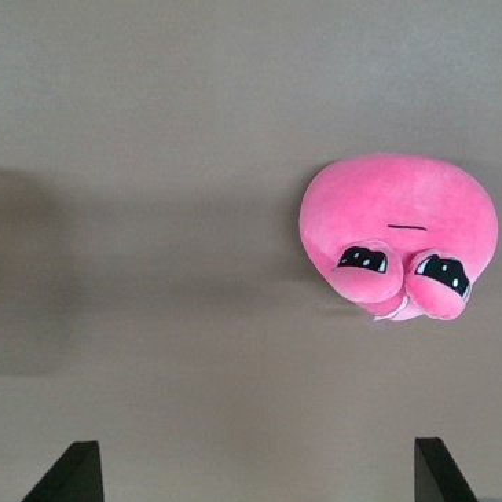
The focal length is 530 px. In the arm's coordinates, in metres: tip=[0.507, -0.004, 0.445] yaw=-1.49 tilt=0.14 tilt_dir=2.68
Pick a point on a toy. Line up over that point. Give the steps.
Toy: pixel (400, 230)
Going straight down, the gripper lands at: (304, 230)
Offset right in the picture ~ 0.086 m
Offset up in the picture ~ 0.009 m
Picture right, in the arm's axes = (cos(yaw), sin(yaw)) = (cos(-1.49), sin(-1.49)) = (0.081, -0.997)
Picture up, in the arm's axes = (-sin(yaw), cos(yaw)) = (0.997, 0.081)
Move = offset right * picture right + offset up * picture up = 0.086 * (0.081, -0.997) + 0.009 * (0.997, 0.081) = (0.016, -0.085) m
Target = tip + move = (0.507, -0.004) + (0.016, -0.085) = (0.523, -0.089) m
Length of the move = sqrt(0.016**2 + (-0.085)**2) = 0.086 m
Lined up already (within 0.02 m)? 0.086 >= 0.02, so no
